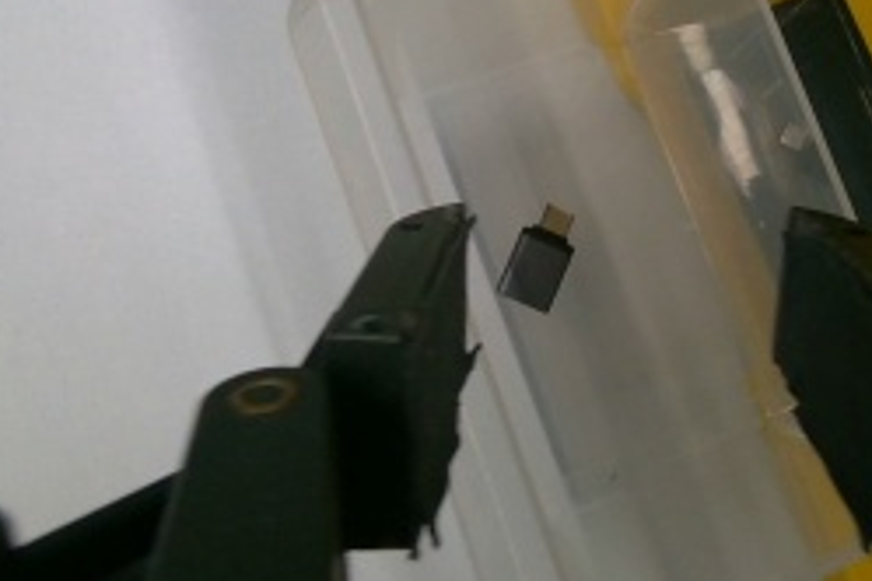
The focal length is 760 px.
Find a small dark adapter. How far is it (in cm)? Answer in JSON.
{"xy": [541, 264], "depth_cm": 19.2}
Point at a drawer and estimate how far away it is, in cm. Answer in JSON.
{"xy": [579, 50], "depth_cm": 23.6}
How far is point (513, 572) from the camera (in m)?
0.114
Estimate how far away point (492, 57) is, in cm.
22.9
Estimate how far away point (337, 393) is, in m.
0.073
